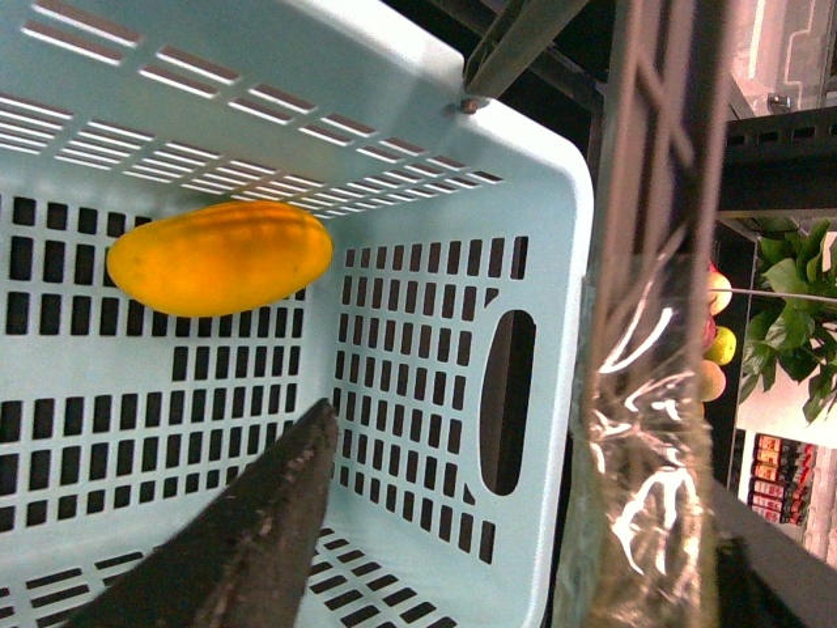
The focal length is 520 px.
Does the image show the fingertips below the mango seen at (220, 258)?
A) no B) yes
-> B
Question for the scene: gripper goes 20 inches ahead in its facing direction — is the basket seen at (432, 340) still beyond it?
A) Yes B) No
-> B
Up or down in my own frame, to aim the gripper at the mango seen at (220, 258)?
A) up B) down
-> B
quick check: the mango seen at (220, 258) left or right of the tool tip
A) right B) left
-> B
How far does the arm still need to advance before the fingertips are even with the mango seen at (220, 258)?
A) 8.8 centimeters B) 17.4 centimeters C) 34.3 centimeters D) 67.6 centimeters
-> B
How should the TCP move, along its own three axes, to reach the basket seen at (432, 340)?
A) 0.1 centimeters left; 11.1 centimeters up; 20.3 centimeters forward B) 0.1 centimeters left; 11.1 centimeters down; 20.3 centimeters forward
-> B
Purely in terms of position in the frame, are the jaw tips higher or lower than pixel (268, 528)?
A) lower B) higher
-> B
